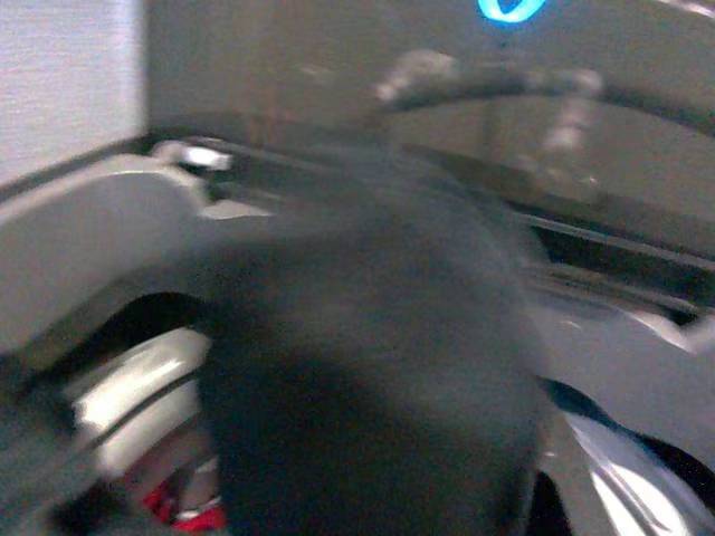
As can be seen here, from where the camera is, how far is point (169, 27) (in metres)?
0.253

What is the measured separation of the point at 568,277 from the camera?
9.44 inches

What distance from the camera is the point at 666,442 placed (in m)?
0.244

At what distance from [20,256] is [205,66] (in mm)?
138

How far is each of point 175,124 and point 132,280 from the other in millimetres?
98

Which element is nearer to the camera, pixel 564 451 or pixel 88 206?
pixel 564 451

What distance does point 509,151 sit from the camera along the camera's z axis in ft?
0.756

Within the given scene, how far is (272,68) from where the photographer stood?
0.248 meters

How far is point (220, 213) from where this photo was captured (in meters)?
0.255

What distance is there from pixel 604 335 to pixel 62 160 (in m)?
0.302

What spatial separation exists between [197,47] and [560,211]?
0.720 ft

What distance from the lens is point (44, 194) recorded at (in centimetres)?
22.1

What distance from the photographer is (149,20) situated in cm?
25.5

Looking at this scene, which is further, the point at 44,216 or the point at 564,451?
the point at 44,216

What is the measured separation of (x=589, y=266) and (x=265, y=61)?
0.205 meters

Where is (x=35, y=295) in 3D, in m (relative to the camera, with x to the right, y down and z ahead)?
(-0.159, 0.016, 0.223)

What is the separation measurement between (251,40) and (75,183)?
0.391 ft

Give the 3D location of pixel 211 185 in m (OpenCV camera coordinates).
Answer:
(-0.084, -0.044, 0.259)

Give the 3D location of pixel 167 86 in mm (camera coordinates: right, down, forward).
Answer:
(-113, -104, 267)

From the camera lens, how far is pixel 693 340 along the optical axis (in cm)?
22.3

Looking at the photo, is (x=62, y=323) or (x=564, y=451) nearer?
(x=564, y=451)
